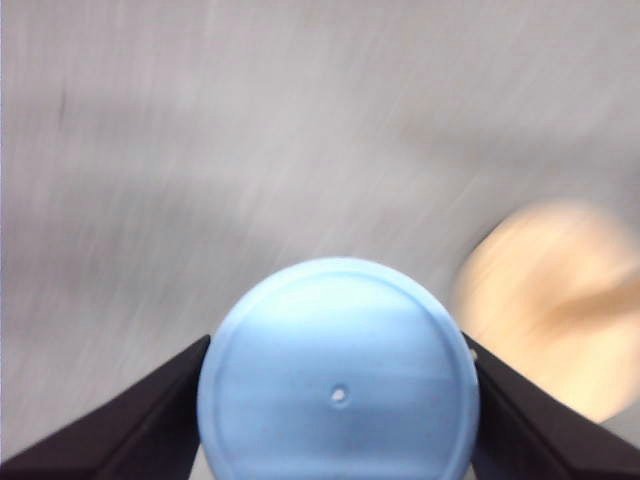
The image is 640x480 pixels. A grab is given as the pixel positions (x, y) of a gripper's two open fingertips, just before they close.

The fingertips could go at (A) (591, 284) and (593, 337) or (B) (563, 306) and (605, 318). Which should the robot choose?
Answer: A

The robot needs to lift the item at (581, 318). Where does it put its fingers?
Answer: [[575, 289], [594, 335]]

